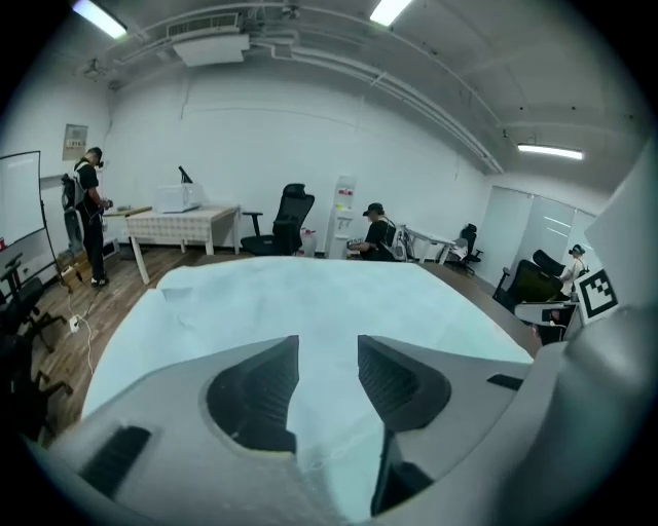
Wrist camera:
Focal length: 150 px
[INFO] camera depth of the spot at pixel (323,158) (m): 1.9
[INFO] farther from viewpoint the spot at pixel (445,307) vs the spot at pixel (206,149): spot at pixel (206,149)
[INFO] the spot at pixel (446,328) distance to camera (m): 0.3
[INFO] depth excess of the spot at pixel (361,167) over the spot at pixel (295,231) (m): 0.5
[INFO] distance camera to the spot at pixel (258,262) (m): 0.5
